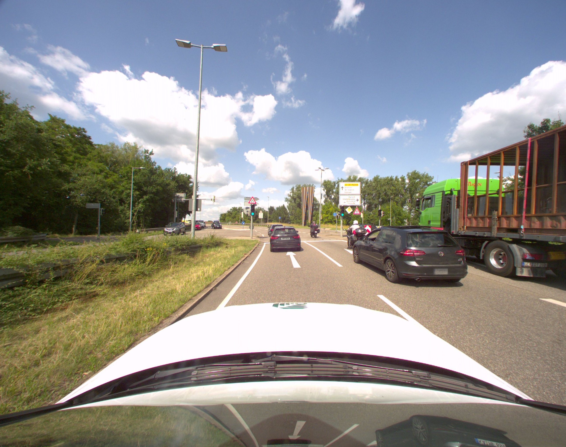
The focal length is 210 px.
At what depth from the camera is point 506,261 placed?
21.2 ft

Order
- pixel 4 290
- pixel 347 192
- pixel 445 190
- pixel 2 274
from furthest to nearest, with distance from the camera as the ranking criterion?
pixel 347 192 > pixel 445 190 > pixel 2 274 > pixel 4 290

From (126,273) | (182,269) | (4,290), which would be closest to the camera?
(4,290)

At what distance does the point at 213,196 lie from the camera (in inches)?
1509

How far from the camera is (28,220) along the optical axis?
957 inches

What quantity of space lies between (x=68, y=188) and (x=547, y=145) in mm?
32542

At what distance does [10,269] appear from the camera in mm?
3124

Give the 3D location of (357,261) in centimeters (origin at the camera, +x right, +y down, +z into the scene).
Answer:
(268, 147, 804)

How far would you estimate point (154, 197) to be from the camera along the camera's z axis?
100 ft

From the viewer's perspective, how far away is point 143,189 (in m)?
29.7

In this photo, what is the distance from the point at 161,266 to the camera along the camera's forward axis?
6.16m

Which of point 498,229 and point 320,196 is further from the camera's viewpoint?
point 320,196

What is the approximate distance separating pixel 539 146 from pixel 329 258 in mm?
6844

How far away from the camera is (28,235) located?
1300 cm

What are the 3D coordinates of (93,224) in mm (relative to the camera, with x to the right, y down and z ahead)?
(-21627, 231, 23616)

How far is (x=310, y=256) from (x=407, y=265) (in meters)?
5.04

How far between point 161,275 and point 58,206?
82.7 ft

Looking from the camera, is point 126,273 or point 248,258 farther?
point 248,258

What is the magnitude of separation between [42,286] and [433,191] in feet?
42.7

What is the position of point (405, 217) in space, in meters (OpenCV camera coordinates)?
(44.28, -1.75, 78.90)

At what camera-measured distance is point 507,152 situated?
630 centimetres

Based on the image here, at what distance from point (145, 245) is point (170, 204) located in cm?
4470

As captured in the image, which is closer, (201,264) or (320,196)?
(201,264)
